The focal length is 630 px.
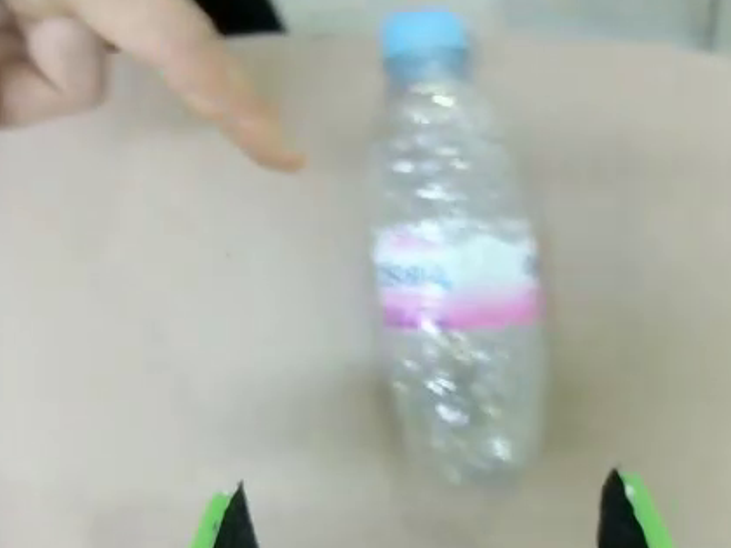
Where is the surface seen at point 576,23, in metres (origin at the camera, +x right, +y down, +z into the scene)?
(0.393, -0.482, 1.098)

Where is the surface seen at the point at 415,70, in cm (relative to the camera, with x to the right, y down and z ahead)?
(1.7, -7.4, 22.3)

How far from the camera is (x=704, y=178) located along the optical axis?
244mm

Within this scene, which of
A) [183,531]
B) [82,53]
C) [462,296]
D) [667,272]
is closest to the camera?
[82,53]

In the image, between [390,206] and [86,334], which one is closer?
[390,206]

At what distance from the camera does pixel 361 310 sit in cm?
26.0

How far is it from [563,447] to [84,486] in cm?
22.3

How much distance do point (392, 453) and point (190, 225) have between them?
0.426 feet

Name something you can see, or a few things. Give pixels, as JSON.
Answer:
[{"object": "pink-labelled clear bottle", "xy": [458, 294]}]

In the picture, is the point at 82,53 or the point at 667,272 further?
the point at 667,272

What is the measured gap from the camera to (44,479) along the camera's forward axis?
278 mm

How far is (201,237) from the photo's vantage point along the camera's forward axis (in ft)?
0.877

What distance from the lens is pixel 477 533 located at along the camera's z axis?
25.5 centimetres

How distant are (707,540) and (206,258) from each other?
259 mm

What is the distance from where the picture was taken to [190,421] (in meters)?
0.269

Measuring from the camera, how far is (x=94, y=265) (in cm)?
27.3

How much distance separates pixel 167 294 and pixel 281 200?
0.064 metres

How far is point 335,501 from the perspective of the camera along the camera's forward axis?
26.2cm
